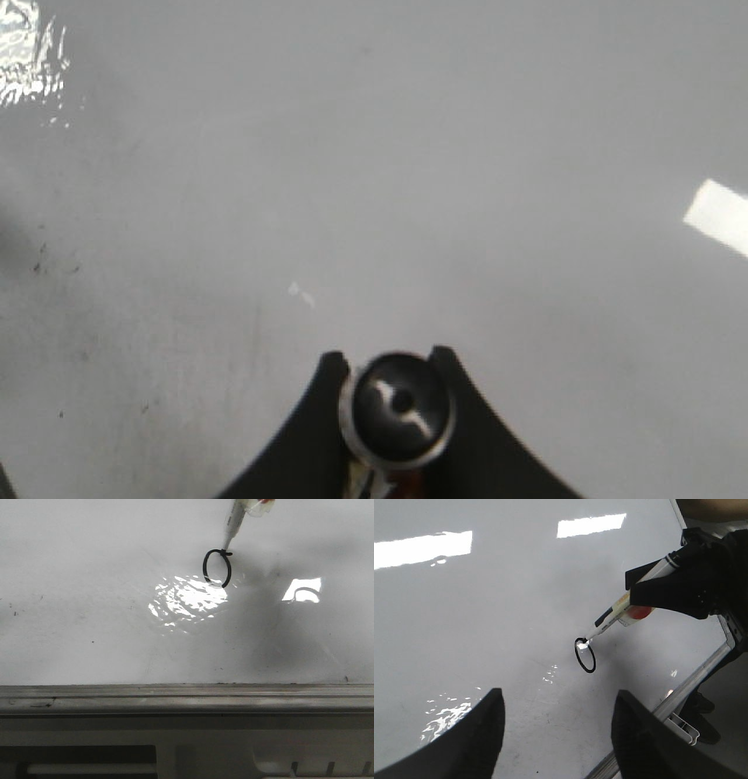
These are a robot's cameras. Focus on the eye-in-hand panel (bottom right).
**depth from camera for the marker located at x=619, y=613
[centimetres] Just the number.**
29.8

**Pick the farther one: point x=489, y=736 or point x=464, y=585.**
point x=464, y=585

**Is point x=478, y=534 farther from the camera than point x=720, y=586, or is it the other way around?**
point x=478, y=534

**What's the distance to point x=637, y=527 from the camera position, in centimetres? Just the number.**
45.2

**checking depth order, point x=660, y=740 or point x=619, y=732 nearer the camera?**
point x=660, y=740

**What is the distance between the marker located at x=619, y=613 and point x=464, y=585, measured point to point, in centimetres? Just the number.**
15.4

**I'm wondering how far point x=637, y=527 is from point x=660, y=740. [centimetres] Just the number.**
42.8

